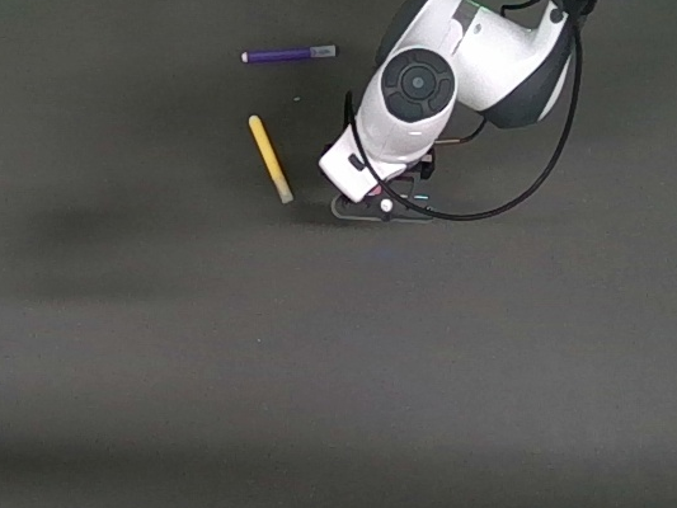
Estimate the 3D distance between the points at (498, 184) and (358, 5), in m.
0.327
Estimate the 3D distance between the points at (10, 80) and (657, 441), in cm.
95.7
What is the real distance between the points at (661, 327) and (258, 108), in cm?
58.2
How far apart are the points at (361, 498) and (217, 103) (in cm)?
54.5
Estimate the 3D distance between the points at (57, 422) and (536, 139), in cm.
72.5
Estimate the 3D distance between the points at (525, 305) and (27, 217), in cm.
65.6
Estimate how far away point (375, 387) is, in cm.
101.7
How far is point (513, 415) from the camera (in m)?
0.995
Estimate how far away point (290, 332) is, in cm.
104.4
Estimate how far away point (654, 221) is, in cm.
107.2
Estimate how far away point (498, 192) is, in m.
1.094
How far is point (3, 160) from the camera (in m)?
1.146
